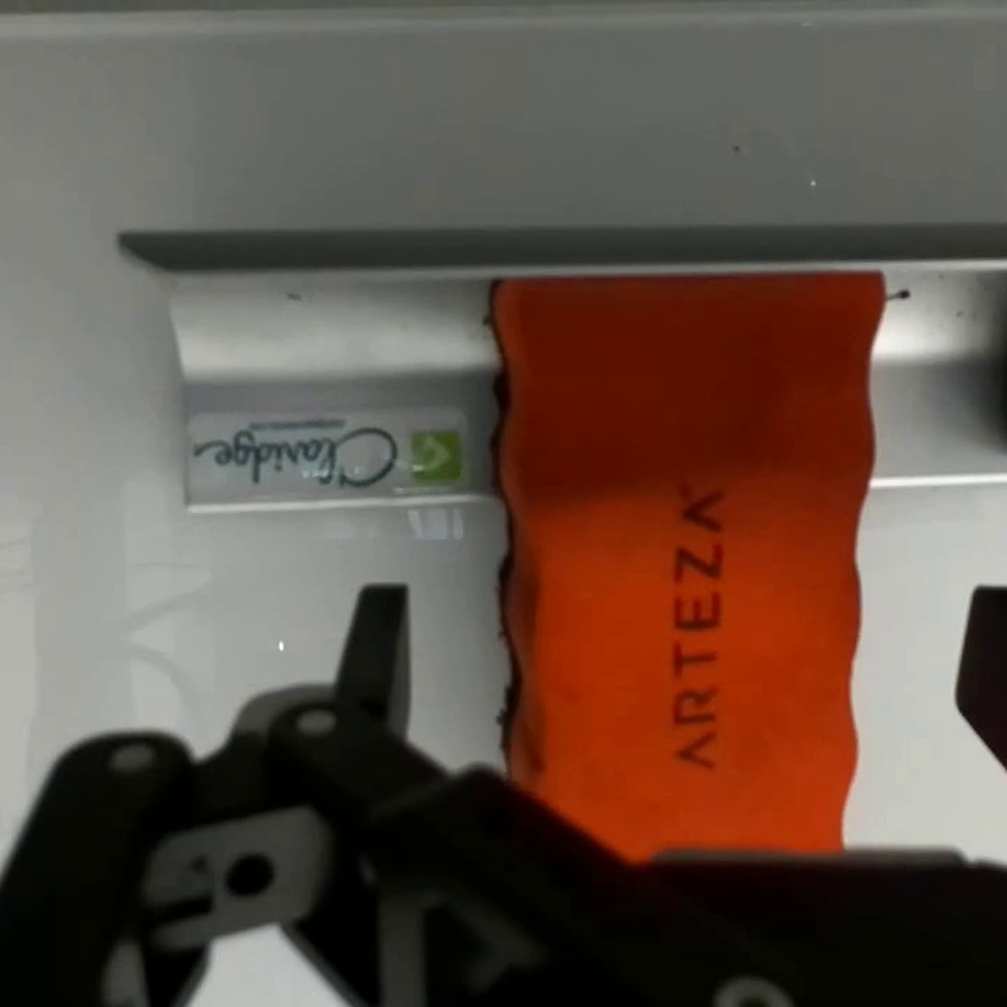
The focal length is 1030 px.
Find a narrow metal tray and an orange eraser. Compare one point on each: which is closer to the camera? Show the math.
Narrow metal tray: pixel (326, 320), depth ~ 17.7 cm
Orange eraser: pixel (690, 406), depth ~ 14.9 cm
Depths: 14.9 < 17.7
Answer: orange eraser
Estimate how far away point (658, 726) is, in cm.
15.9
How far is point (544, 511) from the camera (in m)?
0.150
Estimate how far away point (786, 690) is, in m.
0.160
